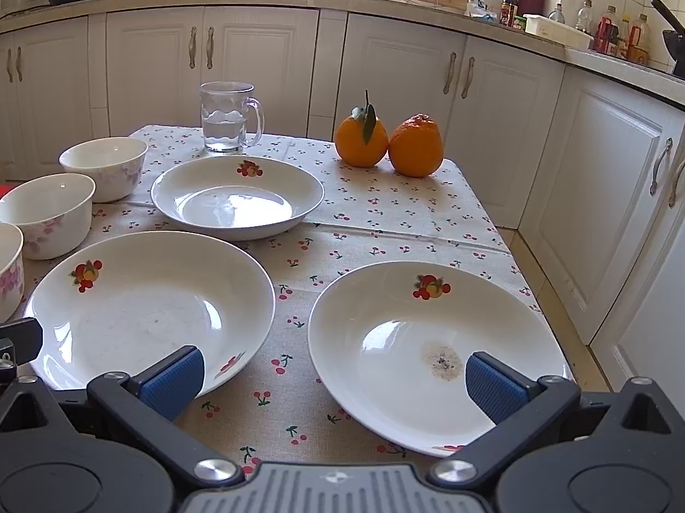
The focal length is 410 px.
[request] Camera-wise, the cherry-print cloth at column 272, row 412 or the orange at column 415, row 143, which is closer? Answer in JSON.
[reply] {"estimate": "cherry-print cloth"}
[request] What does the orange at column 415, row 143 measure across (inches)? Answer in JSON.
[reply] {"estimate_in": 3.2}
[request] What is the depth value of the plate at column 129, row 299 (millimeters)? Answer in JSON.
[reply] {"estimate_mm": 286}
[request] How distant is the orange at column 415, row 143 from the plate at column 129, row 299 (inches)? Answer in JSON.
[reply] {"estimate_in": 16.8}
